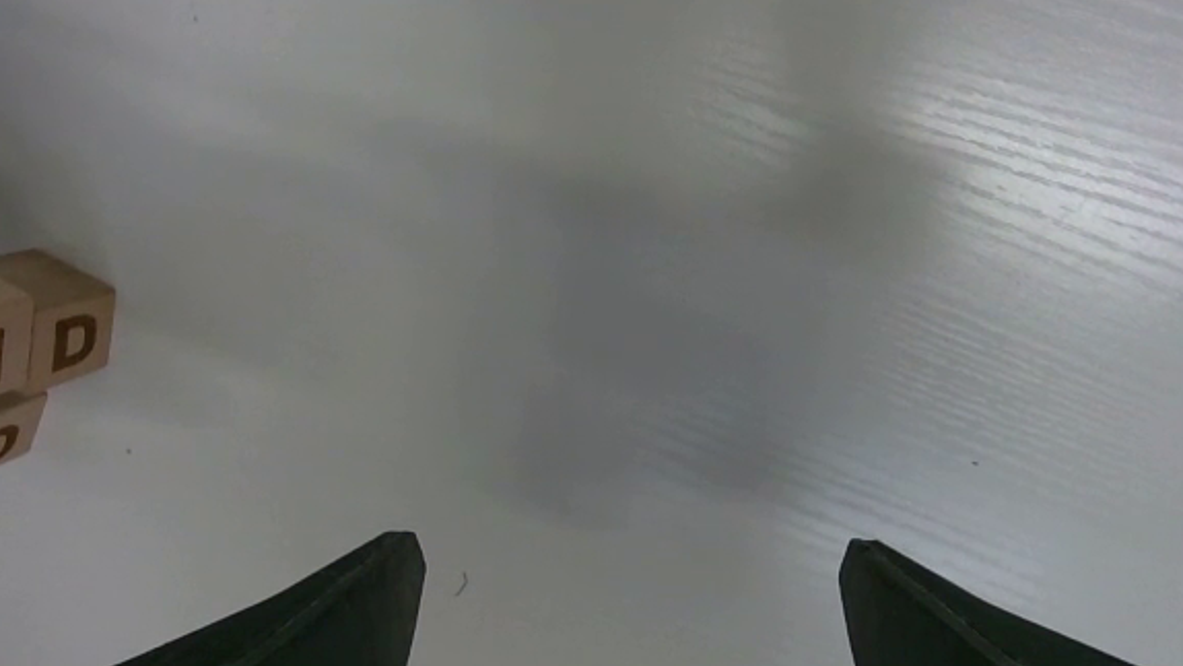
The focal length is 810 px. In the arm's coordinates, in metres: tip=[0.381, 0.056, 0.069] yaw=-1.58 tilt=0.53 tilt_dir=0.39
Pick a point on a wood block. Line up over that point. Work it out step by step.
Wood block: at (73, 304)
Spot straight below the gripper: (694, 410)
Gap right in the picture ≈ -0.187 m
Gap up in the picture ≈ 0.026 m
Picture right, in the arm's axes = (cos(yaw), sin(yaw)) = (cos(-1.58), sin(-1.58)) = (-0.009, -1.000)
Picture up, in the arm's axes = (-sin(yaw), cos(yaw)) = (1.000, -0.009)
Move = gap right * picture right + gap up * picture up = -0.187 * (-0.009, -1.000) + 0.026 * (1.000, -0.009) = (0.028, 0.187) m
Goal = tip + move = (0.381, 0.056) + (0.028, 0.187) = (0.409, 0.243) m
Distance to move = sqrt(0.028^2 + 0.187^2) = 0.189 m
Lined up before moving (within 0.02 m)? 0.189 >= 0.02, so no
